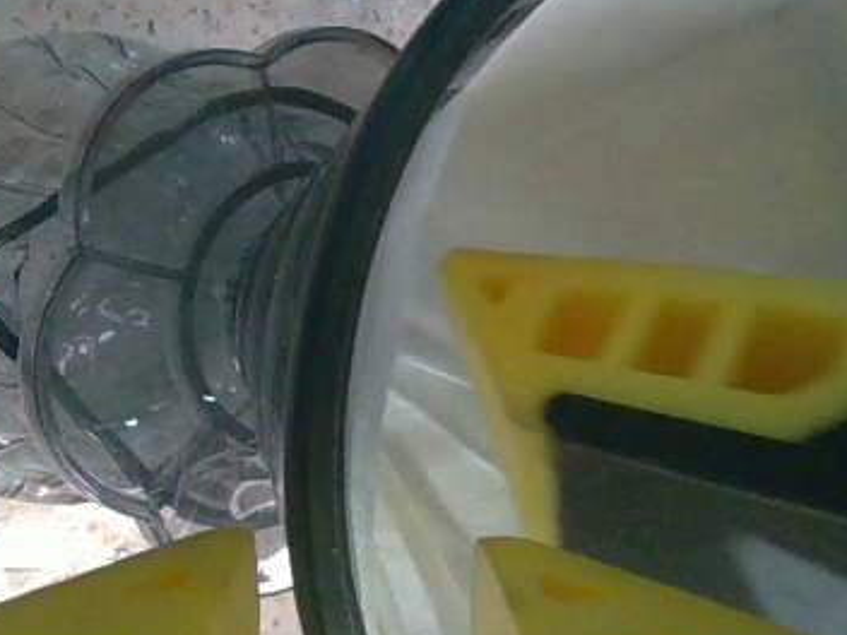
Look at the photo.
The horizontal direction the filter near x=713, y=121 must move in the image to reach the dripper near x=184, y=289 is left.
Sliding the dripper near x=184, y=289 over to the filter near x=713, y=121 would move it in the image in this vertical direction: up.
